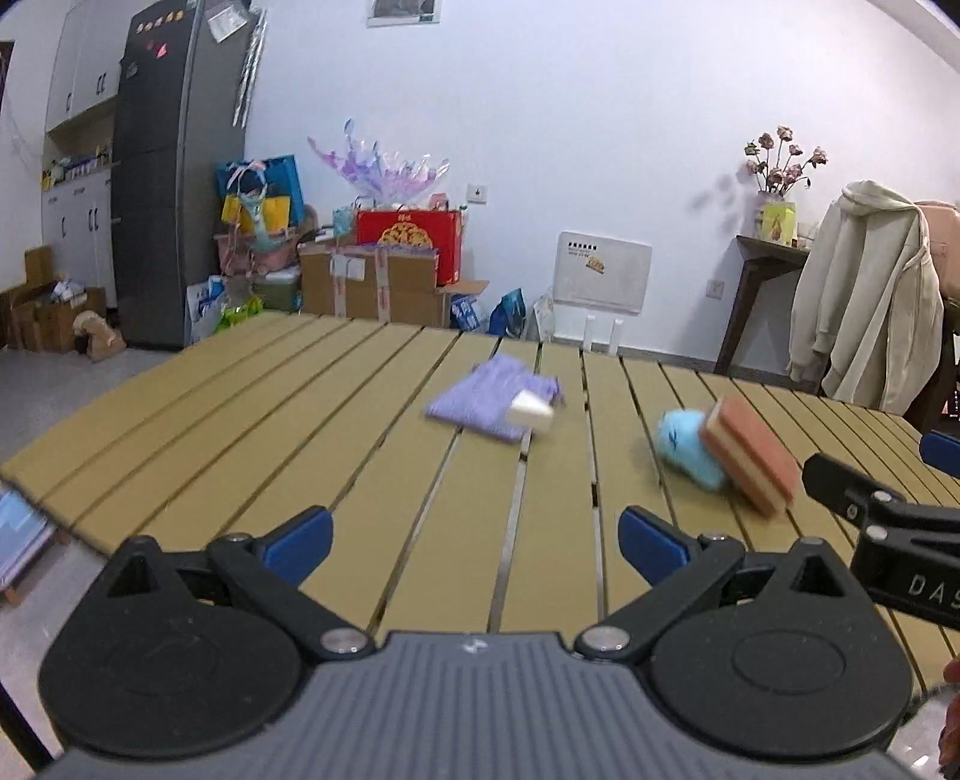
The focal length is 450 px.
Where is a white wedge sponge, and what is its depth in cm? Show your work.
Pixel: (531, 411)
Endpoints: (510, 404), (553, 419)
Apparent size = √((553 − 510)² + (419 − 404)²) = 46 px
Actual size ≈ 4.2 cm
Depth = focal length × actual size ÷ apparent size = 450 × 4.2 ÷ 46 = 41.1 cm
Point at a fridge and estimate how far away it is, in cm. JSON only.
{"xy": [174, 179], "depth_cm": 146.0}
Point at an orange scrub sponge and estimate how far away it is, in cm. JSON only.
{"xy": [752, 452], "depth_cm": 30.3}
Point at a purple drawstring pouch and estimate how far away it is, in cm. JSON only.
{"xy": [480, 398], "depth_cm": 43.7}
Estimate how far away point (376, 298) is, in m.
1.524
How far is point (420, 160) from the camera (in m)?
1.878
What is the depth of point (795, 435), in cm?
45.7
